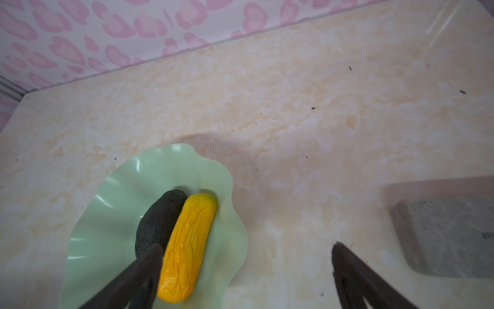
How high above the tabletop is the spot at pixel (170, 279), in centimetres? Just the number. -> 4.4
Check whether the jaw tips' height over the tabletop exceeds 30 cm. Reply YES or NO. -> NO.
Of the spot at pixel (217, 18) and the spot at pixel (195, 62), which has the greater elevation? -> spot at pixel (217, 18)
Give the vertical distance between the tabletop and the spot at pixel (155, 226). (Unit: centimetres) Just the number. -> 4.7
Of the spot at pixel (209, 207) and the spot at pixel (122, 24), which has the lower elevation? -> spot at pixel (209, 207)
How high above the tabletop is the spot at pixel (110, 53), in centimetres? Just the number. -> 2.3
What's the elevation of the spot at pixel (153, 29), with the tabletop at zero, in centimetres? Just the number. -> 4.4
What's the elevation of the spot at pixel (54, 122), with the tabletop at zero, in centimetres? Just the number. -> 0.0
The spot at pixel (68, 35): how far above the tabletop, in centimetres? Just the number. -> 8.2
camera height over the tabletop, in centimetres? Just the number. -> 24.8
